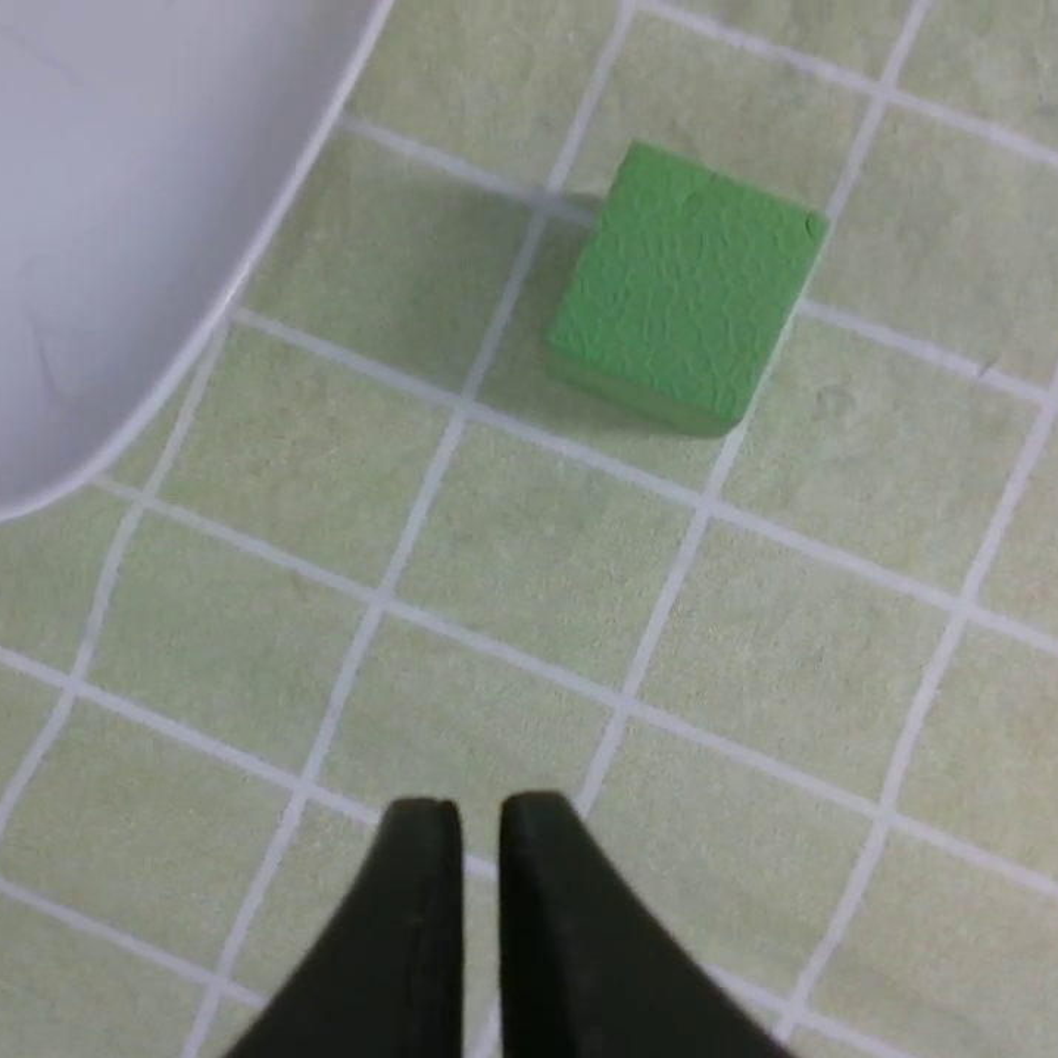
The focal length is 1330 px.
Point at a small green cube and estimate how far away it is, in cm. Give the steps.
Location: (701, 250)
Edges: (582, 250), (778, 335)
Size in pixels = √((778 − 582)² + (335 − 250)²) = 214 px
Actual size ≈ 3.4 cm
Distance from the camera = focal length × actual size / size in pixels = 1330 × 3.4 / 214 = 21.1 cm
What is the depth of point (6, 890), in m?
0.26
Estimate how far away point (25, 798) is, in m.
0.26
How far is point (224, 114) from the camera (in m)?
0.25
